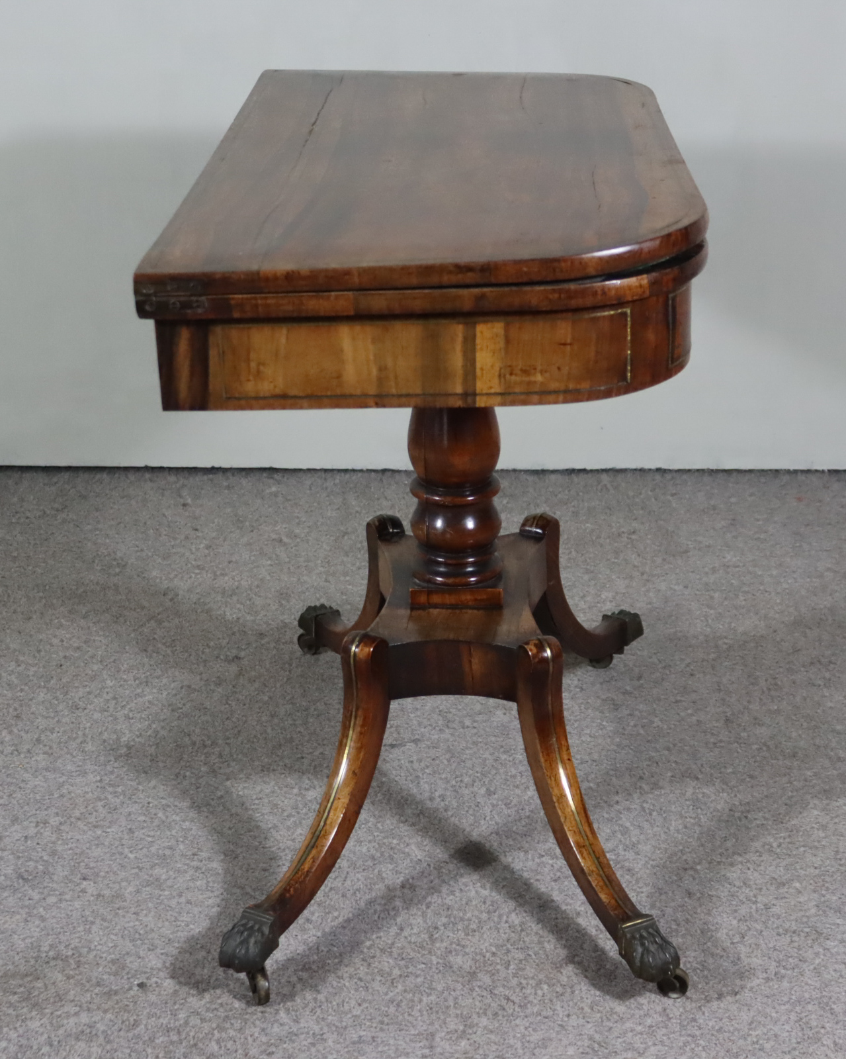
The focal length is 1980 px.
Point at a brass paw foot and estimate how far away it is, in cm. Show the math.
Position in the image: (652, 956)
Opposite edges: (626, 922), (683, 995)
Size in the image = sqrt((683 - 626)**2 + (995 - 922)**2) = 93 px
Physical size ~ 8.7 cm
Distance = focal length * physical size / size in the image = 1980 * 8.7 / 93 = 185.2 cm
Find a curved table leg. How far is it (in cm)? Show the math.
Position in the image: (327, 819)
Opposite edges: (251, 987), (384, 641)
Size in the image = sqrt((384 - 251)**2 + (987 - 641)**2) = 371 px
Physical size ~ 36.6 cm
Distance = focal length * physical size / size in the image = 1980 * 36.6 / 371 = 195.3 cm
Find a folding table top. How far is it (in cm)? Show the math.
Position in the image: (428, 188)
Opposite edges: (169, 222), (686, 167)
Size in the image = sqrt((686 - 169)**2 + (222 - 167)**2) = 520 px
Physical size ~ 47.3 cm
Distance = focal length * physical size / size in the image = 1980 * 47.3 / 520 = 180.1 cm
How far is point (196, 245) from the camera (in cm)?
167.7
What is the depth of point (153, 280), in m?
1.616
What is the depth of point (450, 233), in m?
1.682
